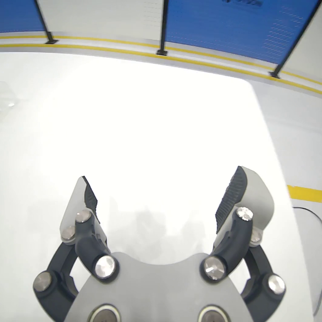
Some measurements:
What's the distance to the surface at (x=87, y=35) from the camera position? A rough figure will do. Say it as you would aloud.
one hundred eighty-eight centimetres

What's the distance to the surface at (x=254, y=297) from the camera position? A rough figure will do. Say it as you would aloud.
six centimetres

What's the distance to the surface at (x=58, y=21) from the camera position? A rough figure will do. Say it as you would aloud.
one hundred seventy-eight centimetres

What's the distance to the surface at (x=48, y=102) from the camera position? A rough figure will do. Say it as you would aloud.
thirty-one centimetres

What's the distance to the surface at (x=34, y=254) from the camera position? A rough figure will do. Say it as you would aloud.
sixteen centimetres

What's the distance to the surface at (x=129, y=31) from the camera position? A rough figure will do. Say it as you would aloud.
one hundred eighty-two centimetres

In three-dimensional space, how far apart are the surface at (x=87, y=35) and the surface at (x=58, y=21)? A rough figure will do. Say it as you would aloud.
thirty-nine centimetres

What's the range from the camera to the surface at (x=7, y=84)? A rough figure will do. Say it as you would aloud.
thirty-four centimetres

